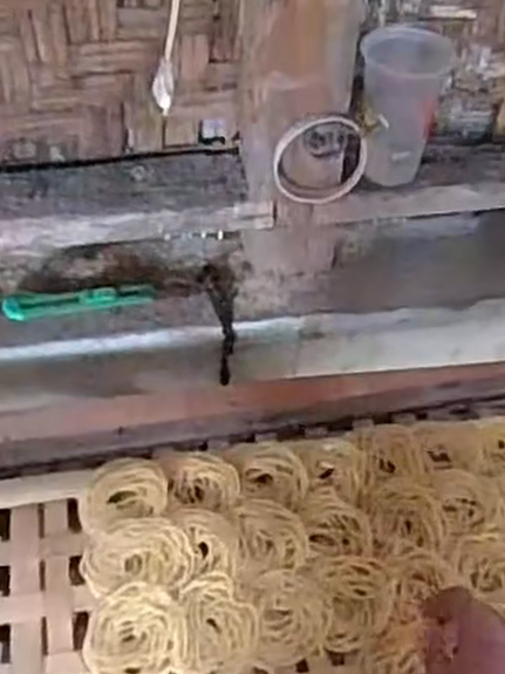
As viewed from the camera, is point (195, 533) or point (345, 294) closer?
point (195, 533)

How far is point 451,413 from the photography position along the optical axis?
0.838 meters

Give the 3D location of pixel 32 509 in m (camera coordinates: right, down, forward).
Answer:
(-0.175, 0.136, 0.736)

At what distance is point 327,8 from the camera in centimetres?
68.7

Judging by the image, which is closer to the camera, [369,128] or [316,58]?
[316,58]

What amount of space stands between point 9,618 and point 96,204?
360mm

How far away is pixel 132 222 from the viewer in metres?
0.831

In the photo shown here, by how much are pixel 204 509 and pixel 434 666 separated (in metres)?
0.218

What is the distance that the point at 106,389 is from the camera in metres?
0.877

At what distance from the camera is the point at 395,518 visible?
28.92 inches

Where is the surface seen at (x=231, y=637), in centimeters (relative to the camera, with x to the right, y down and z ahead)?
(-1.5, 21.9, 67.6)

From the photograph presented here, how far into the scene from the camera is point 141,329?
879mm

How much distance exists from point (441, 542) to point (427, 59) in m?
0.420

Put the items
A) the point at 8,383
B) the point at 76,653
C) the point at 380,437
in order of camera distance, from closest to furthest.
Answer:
the point at 76,653 → the point at 380,437 → the point at 8,383

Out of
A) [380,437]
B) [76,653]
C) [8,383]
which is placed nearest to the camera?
[76,653]

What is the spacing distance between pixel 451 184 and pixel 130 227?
320mm

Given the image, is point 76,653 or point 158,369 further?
point 158,369

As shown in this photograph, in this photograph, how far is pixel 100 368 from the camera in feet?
2.874

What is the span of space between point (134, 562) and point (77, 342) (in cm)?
24.6

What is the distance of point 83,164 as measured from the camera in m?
0.871

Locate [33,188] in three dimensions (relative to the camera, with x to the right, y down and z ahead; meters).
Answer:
(-0.202, -0.138, 0.836)

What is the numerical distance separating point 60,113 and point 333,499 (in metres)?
0.425

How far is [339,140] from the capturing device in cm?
78.8
